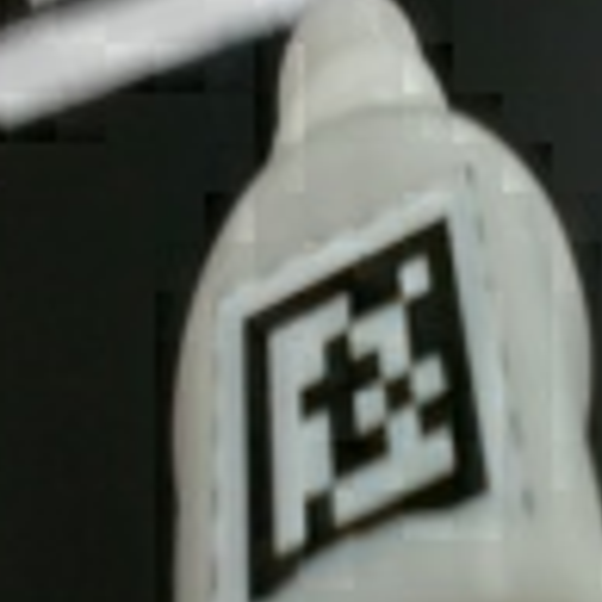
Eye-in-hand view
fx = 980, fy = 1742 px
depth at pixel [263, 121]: 0.24 m
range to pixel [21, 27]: 0.25 m
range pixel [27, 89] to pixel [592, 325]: 0.14 m
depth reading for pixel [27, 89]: 0.24 m
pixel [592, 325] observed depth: 0.22 m
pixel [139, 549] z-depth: 0.22 m
